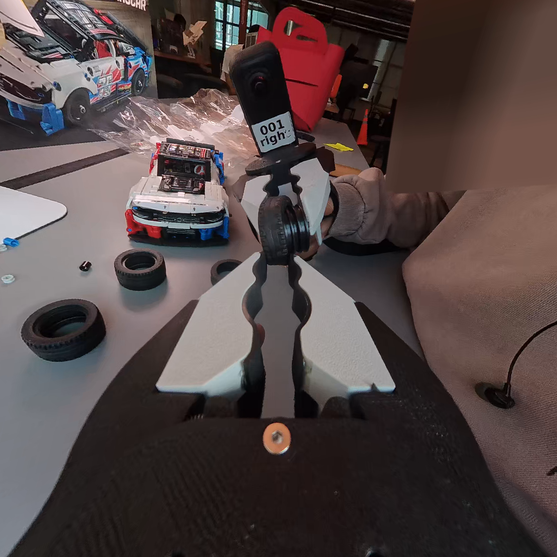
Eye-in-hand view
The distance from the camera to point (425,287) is 10.1 inches.
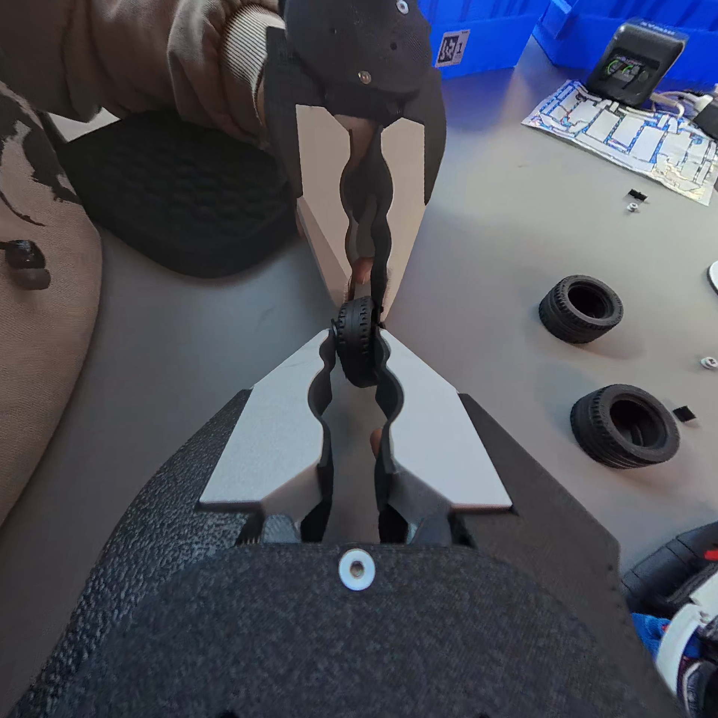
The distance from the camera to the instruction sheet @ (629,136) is 13.7 inches.
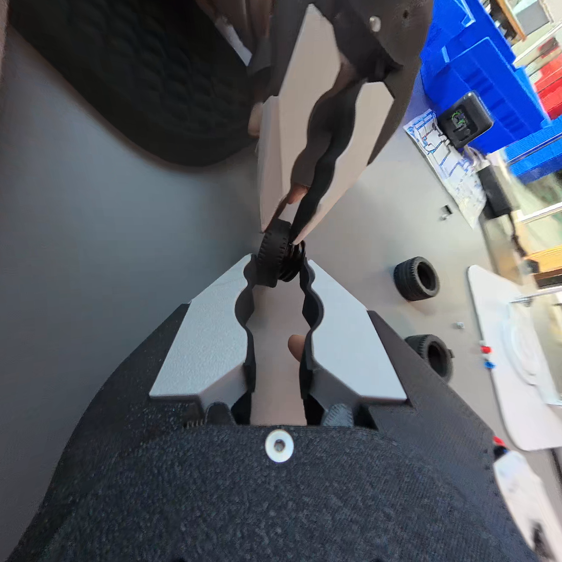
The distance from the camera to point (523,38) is 90.1 inches.
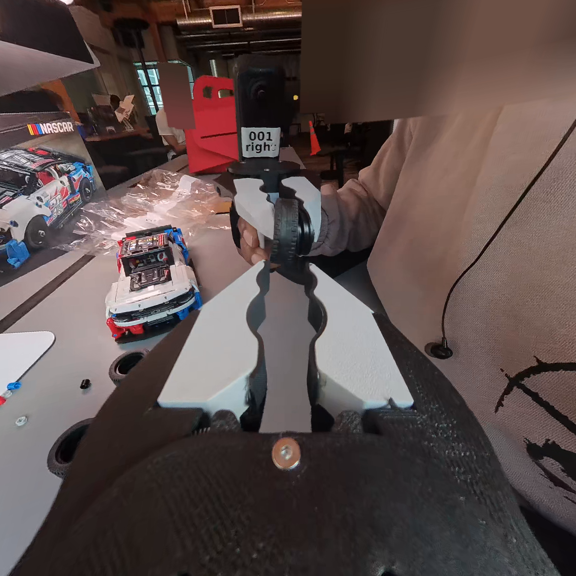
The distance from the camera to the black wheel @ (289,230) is 5.7 inches.
